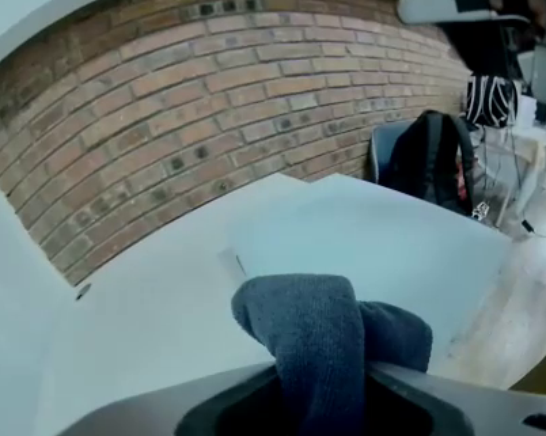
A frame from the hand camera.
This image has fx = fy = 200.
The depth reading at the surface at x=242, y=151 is 68.2 centimetres.
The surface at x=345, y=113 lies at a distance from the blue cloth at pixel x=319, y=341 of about 89.5 centimetres.
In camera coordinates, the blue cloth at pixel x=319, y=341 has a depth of 7.6 centimetres.
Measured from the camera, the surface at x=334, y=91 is 73.3 centimetres away.
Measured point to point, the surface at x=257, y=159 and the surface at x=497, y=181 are 163.5 centimetres apart.
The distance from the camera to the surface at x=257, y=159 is 71.0 centimetres.
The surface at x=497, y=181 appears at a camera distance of 95.6 centimetres.
